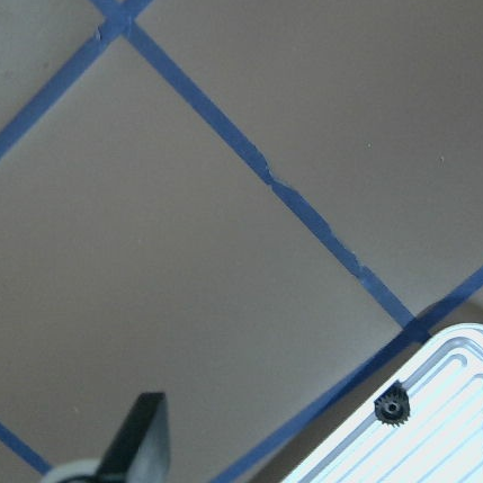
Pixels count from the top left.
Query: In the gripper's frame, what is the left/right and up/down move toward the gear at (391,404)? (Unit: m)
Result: 0.052 m right; 0.076 m down
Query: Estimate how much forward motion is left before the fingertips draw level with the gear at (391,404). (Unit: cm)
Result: roughly 15.1 cm
